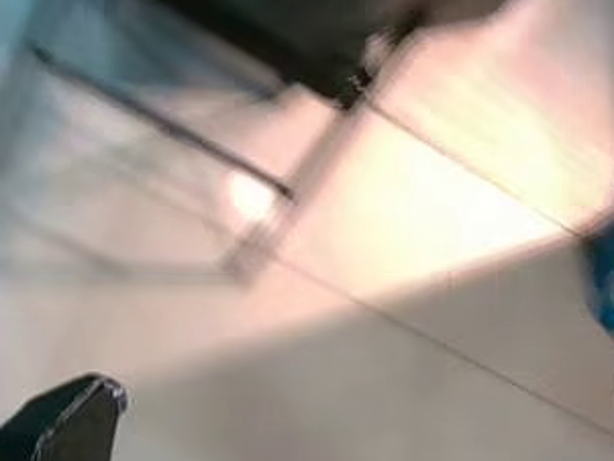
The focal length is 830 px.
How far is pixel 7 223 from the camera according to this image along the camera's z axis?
0.98m

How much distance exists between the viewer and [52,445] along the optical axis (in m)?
0.09

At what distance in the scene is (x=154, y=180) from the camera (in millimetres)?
1151

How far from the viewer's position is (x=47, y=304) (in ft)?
3.12

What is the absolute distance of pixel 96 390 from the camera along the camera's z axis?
0.10m

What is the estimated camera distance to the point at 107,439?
4.21 inches
